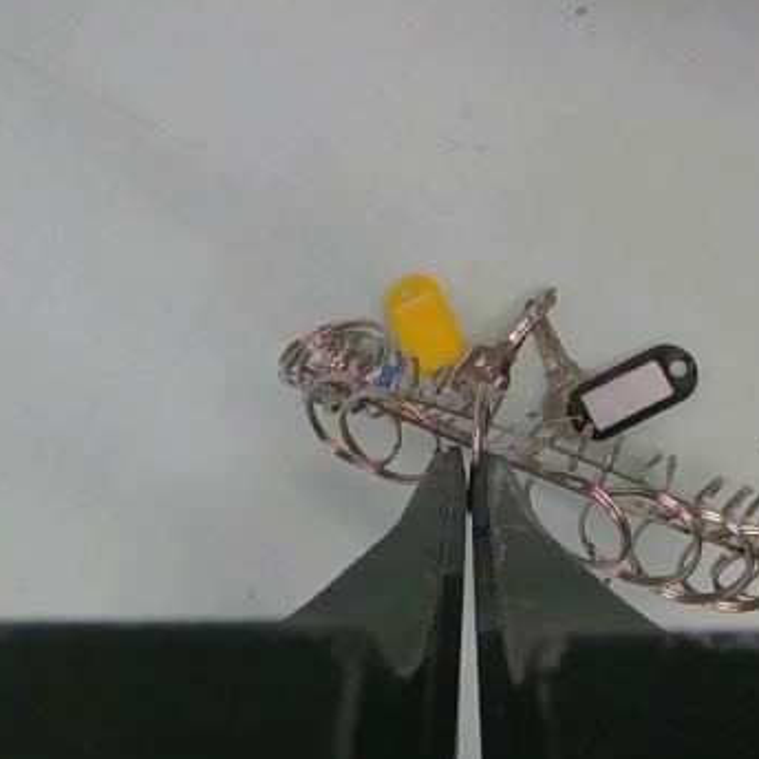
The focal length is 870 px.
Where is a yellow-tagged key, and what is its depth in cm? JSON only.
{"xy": [420, 316], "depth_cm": 31.4}
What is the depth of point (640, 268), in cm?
31.3
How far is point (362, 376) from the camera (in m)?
0.32
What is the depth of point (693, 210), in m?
0.31
